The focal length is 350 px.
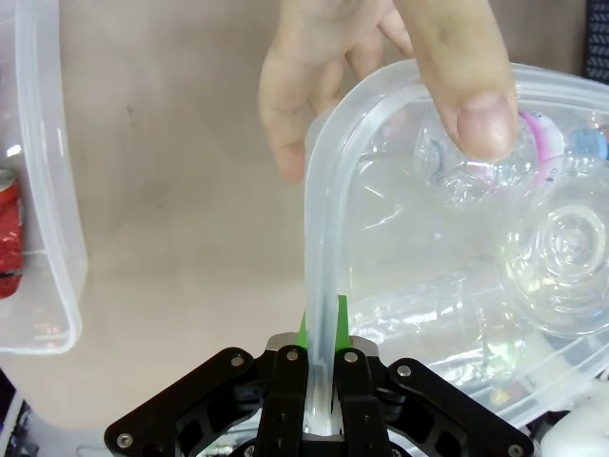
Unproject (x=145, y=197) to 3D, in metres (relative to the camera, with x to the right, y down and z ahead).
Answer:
(-0.146, -0.033, 0.292)

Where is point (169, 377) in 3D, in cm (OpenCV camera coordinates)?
(-17.1, 18.2, 39.0)

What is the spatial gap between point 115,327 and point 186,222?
159 millimetres

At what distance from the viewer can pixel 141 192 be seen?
0.949 feet

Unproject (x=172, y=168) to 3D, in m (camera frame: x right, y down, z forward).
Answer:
(-0.117, -0.058, 0.287)

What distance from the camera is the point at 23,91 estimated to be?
0.496ft

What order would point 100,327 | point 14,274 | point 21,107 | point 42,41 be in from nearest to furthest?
point 21,107 → point 42,41 → point 14,274 → point 100,327

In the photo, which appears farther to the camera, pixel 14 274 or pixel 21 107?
pixel 14 274

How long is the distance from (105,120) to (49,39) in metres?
0.10

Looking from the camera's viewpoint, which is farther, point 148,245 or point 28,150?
point 148,245

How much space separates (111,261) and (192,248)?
87 millimetres

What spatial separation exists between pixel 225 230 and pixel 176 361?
0.18 meters

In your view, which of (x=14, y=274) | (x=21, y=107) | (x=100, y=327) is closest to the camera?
(x=21, y=107)

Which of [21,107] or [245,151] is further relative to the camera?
[245,151]

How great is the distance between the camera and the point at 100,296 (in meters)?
0.32

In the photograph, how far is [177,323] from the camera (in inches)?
14.07

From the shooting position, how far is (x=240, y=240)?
13.05 inches

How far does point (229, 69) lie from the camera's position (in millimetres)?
262

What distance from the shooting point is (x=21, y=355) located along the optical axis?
32.9 centimetres

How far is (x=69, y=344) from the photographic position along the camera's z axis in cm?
23.0

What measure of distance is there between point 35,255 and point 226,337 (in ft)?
0.78

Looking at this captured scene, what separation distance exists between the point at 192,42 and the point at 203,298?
0.25 metres

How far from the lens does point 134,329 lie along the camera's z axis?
0.35 metres
